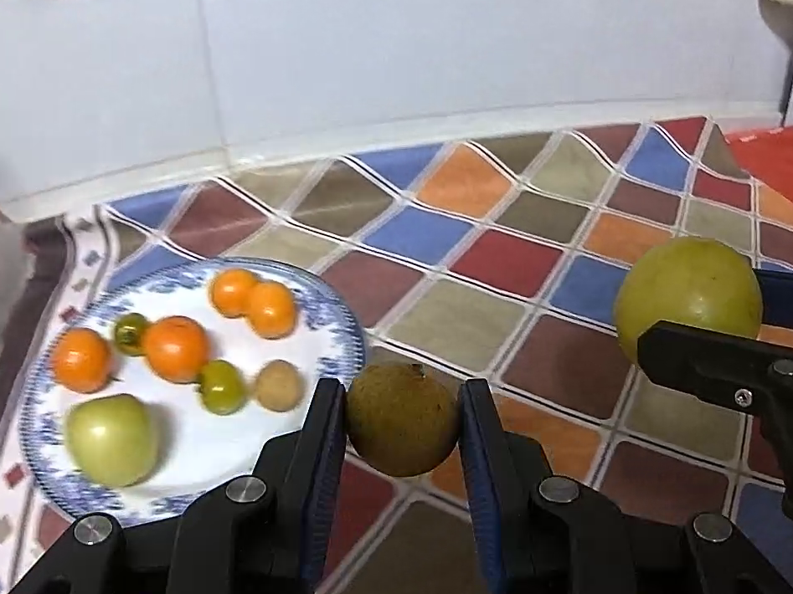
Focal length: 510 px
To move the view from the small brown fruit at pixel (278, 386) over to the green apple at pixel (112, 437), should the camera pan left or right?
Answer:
left
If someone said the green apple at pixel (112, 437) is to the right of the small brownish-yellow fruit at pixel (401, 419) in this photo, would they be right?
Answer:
no
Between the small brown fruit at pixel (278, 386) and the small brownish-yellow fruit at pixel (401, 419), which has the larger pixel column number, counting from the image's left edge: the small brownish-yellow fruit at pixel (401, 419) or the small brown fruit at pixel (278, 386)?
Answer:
the small brownish-yellow fruit
